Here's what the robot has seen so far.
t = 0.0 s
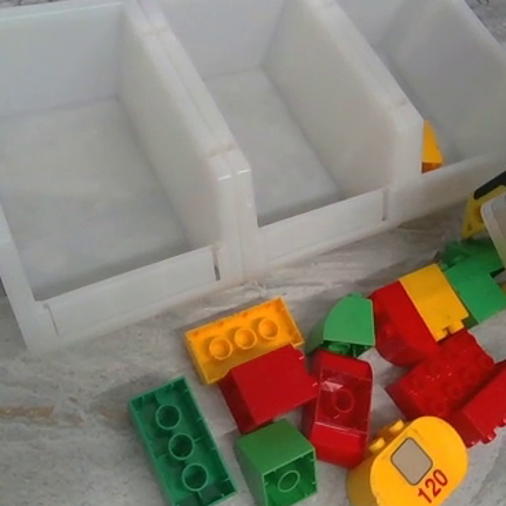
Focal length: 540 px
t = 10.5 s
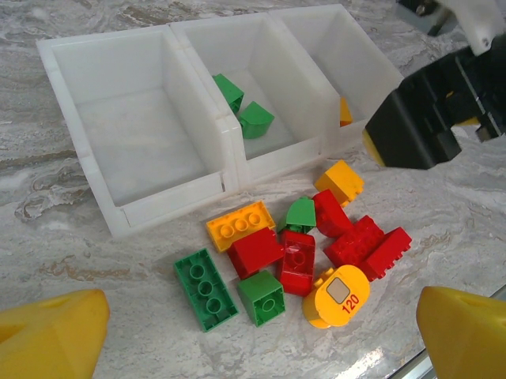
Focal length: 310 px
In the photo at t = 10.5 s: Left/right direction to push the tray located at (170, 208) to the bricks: right.
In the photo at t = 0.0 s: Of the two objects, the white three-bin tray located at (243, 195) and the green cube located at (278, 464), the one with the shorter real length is the green cube.
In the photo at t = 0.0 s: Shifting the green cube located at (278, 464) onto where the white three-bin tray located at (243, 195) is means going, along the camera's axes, 0.7 inches to the left, 5.3 inches up and 0.8 inches forward.
